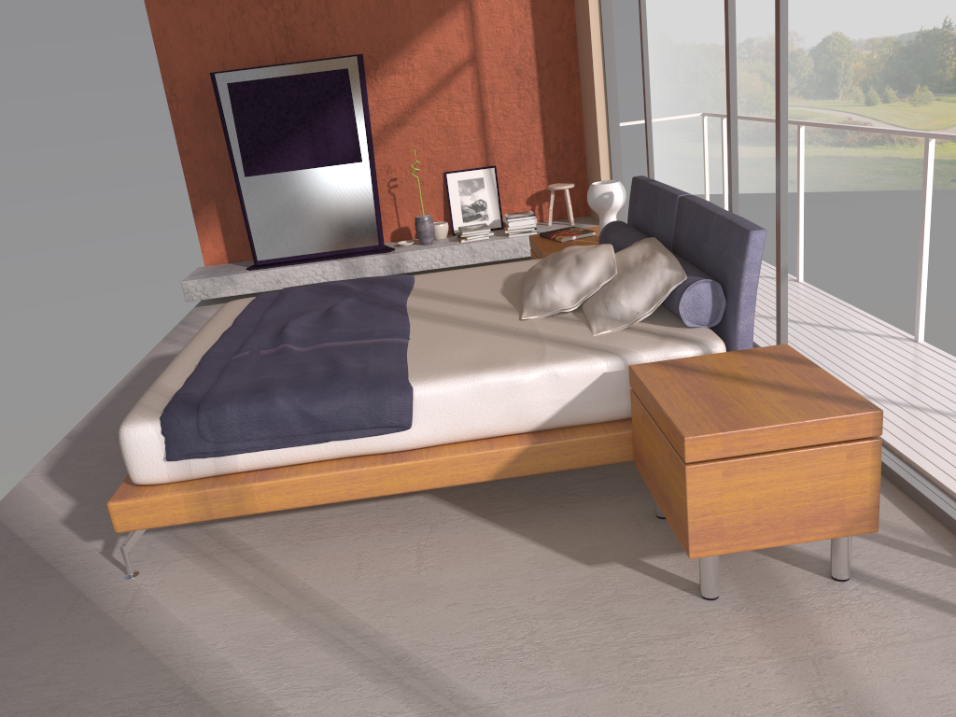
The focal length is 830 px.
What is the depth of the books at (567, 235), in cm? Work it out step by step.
Edge pixels: (539, 235), (595, 232)
Actual size ≈ 34.8 cm
Apparent size = √((595 − 539)² + (235 − 232)²) = 56 px
Distance = focal length × actual size ÷ apparent size = 830 × 34.8 ÷ 56 = 515.8 cm
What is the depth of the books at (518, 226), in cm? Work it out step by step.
Edge pixels: (505, 228), (536, 223)
Actual size ≈ 27.3 cm
Apparent size = √((536 − 505)² + (228 − 223)²) = 31 px
Distance = focal length × actual size ÷ apparent size = 830 × 27.3 ÷ 31 = 730.9 cm
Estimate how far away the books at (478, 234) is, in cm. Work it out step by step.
Edge pixels: (460, 236), (492, 233)
Actual size ≈ 28.1 cm
Apparent size = √((492 − 460)² + (236 − 233)²) = 32 px
Distance = focal length × actual size ÷ apparent size = 830 × 28.1 ÷ 32 = 728.8 cm
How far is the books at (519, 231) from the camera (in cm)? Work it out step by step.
Edge pixels: (505, 233), (537, 231)
Actual size ≈ 27.6 cm
Apparent size = √((537 − 505)² + (233 − 231)²) = 32 px
Distance = focal length × actual size ÷ apparent size = 830 × 27.6 ÷ 32 = 715.9 cm
